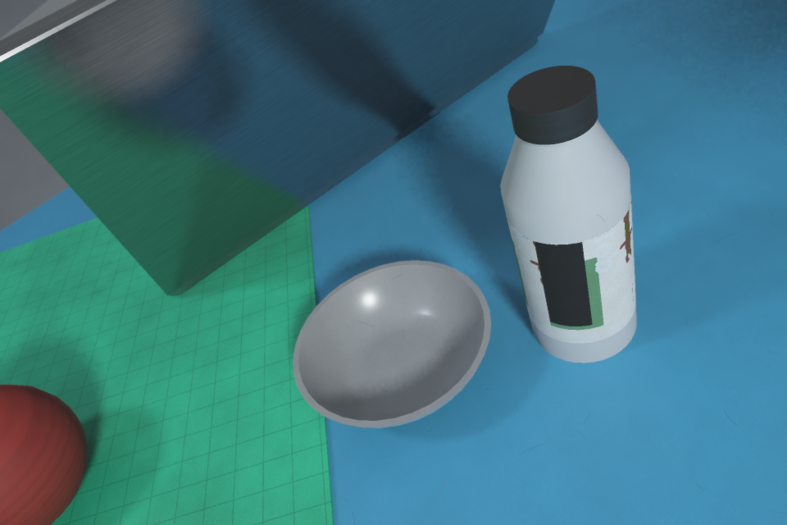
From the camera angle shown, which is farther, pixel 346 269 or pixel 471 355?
pixel 346 269

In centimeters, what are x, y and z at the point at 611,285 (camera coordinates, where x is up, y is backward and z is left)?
(-1.0, -25.2, -9.0)

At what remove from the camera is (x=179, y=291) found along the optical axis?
0.404m

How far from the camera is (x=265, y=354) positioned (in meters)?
0.346

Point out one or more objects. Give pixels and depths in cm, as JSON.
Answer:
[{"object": "bottle", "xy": [570, 216], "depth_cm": 22.4}, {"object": "laptop", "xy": [238, 106], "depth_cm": 30.3}]

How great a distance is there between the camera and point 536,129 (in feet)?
0.693

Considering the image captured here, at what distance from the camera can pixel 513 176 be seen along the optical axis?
23.3cm

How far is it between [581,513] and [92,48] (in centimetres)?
25.3

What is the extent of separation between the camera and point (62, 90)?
0.227m

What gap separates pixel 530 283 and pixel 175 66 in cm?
17.5

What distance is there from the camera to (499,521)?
0.804 feet

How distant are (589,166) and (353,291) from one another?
153 millimetres

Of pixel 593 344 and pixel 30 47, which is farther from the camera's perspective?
pixel 593 344

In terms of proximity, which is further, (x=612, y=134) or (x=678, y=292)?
(x=612, y=134)

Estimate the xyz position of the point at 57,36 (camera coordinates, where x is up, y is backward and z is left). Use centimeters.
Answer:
(7.7, -20.9, 11.4)

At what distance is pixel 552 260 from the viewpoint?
0.793 ft

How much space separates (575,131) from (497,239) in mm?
152

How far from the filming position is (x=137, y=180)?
29.3 centimetres
